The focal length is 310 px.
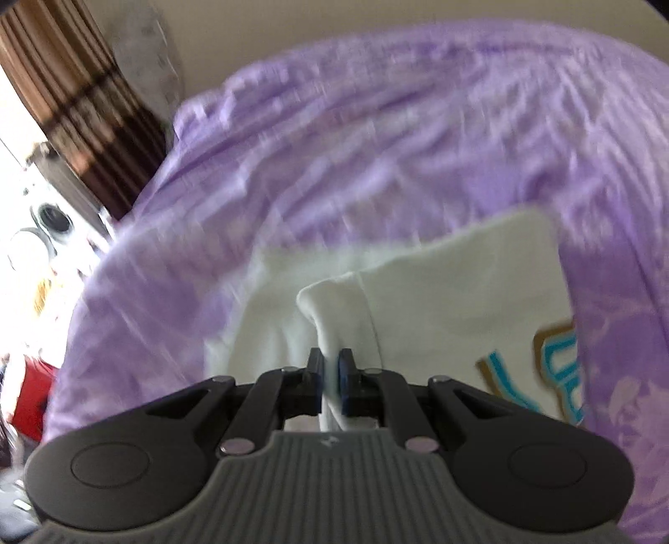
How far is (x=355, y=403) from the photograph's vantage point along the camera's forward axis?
0.290 feet

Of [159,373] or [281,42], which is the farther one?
[281,42]

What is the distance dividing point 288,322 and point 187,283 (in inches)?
6.33

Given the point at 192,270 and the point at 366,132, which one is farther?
the point at 366,132

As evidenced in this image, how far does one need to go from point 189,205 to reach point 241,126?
0.183m

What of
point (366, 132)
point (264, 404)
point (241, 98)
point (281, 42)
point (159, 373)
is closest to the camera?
point (264, 404)

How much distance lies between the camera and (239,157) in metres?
0.441

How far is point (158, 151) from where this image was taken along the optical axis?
147.0 cm

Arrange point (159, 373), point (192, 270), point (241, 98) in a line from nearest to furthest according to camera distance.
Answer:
point (159, 373), point (192, 270), point (241, 98)

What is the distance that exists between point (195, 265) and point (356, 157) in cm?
24.0

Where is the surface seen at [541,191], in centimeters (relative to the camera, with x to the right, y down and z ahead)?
(22.4, -9.5, 26.8)

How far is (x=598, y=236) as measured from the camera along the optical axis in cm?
22.2

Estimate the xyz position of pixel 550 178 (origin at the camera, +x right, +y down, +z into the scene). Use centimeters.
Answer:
(24.6, -11.5, 27.2)

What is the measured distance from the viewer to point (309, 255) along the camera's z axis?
0.306 m

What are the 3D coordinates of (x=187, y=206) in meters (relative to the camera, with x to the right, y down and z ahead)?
(-0.201, -0.106, 0.404)

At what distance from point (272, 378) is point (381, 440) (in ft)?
0.140

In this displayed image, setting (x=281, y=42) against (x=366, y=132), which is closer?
(x=366, y=132)

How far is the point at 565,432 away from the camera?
50 mm

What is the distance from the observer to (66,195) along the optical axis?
131.2 centimetres

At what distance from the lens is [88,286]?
0.373 metres

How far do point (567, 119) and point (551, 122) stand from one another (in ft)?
0.134

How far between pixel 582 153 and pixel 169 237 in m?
0.550

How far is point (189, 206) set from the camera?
404mm
